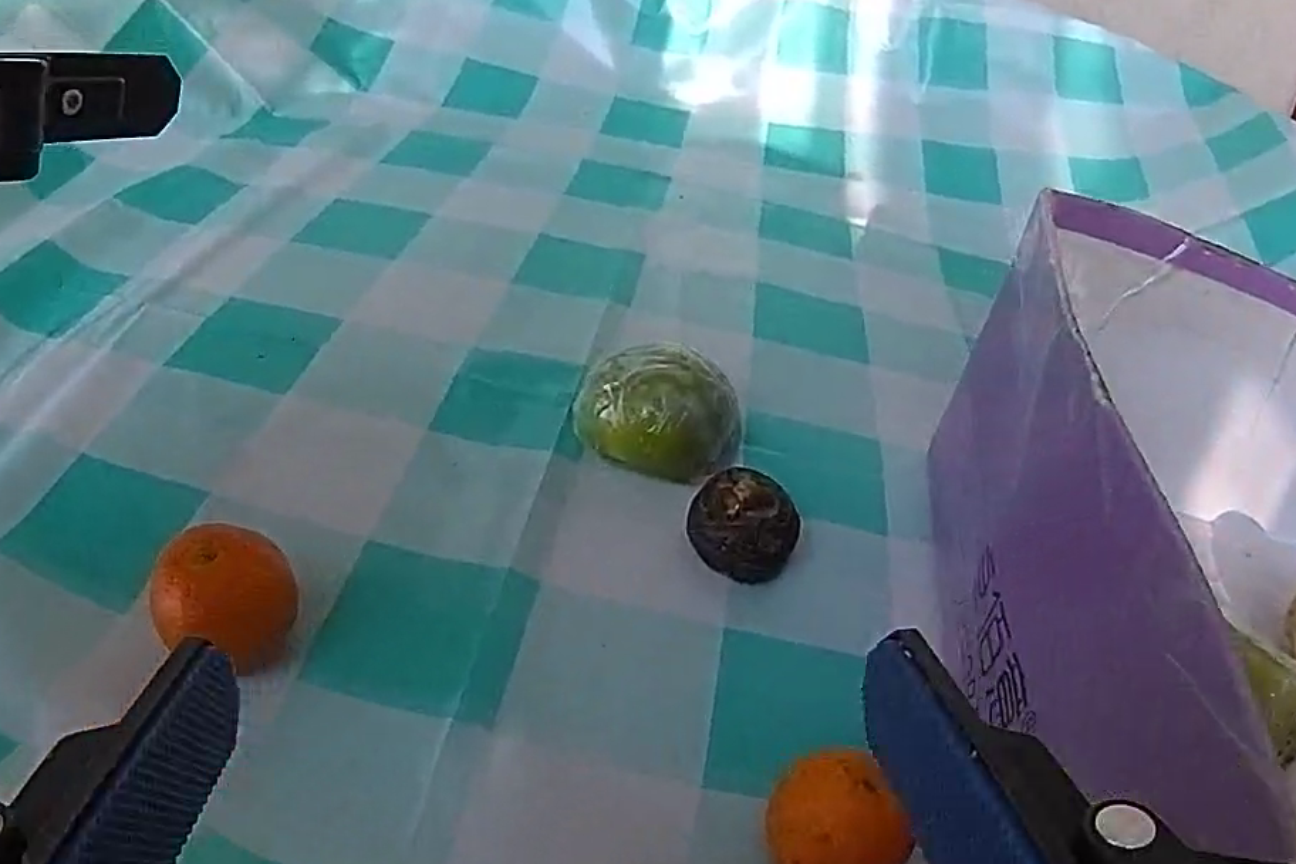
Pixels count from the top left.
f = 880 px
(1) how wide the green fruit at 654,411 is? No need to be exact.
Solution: The span of the green fruit at 654,411 from edge to edge is 6 centimetres.
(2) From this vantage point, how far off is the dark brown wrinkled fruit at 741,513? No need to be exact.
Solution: The dark brown wrinkled fruit at 741,513 lies at roughly 27 centimetres from the camera.
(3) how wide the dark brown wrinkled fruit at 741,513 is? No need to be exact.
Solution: The span of the dark brown wrinkled fruit at 741,513 from edge to edge is 4 centimetres.
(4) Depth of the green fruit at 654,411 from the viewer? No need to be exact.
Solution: The camera depth at the green fruit at 654,411 is 29 centimetres.
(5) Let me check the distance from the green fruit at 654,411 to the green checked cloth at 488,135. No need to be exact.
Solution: The 3D distance between the green fruit at 654,411 and the green checked cloth at 488,135 comes to 32 centimetres.
